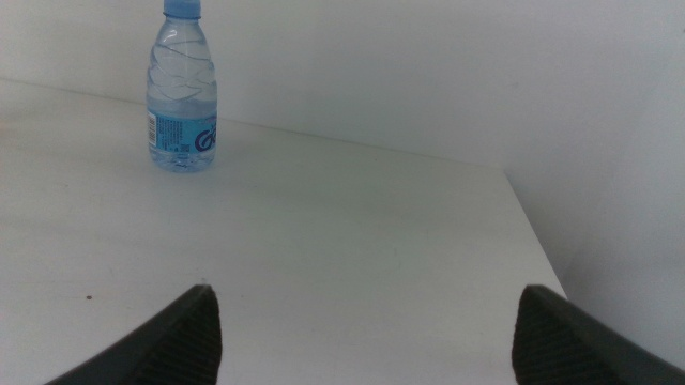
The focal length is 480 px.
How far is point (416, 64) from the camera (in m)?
0.603
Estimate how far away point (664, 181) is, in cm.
55.5
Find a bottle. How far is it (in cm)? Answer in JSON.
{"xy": [182, 83], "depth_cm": 45.9}
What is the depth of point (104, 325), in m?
0.313
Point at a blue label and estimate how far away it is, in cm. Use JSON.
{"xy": [179, 135], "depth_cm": 48.2}
